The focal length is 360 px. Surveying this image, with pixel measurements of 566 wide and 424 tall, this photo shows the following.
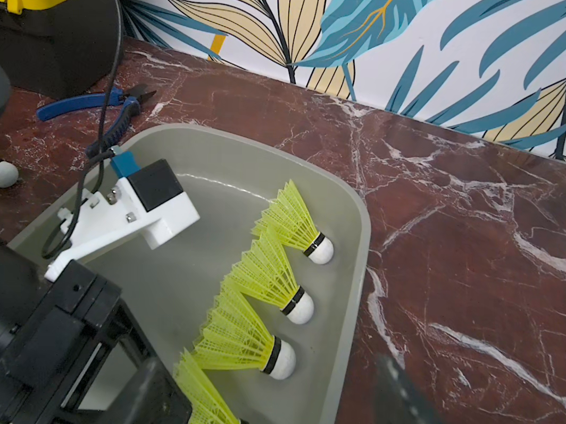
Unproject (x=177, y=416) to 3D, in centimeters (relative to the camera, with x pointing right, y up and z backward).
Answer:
(-6.0, -10.6, -21.3)

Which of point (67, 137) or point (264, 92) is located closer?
point (67, 137)

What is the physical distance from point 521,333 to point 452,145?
0.874 ft

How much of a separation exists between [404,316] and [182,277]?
210mm

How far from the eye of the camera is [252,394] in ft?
0.949

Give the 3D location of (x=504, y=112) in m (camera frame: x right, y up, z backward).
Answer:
(0.341, 0.146, -0.558)

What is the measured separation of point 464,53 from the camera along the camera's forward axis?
519 mm

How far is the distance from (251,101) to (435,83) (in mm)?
291

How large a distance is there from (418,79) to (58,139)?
0.528m

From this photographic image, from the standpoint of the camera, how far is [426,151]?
0.518m

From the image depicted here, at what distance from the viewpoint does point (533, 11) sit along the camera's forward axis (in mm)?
464

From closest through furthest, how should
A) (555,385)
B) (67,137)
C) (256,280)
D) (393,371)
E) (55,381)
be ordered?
(393,371), (55,381), (256,280), (555,385), (67,137)

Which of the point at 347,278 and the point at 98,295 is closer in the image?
the point at 98,295

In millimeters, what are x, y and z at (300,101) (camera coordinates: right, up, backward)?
(26, 166, -559)

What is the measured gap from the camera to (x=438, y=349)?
338 millimetres

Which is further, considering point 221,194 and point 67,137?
point 67,137

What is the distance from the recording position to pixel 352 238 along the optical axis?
0.349 meters

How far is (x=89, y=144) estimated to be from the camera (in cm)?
43.9

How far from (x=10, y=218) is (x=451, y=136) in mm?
581

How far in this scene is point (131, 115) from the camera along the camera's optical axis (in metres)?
0.470

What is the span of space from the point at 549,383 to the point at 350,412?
0.180m

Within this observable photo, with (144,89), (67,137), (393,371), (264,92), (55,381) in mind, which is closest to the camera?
(393,371)

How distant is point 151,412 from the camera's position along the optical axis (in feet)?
0.288
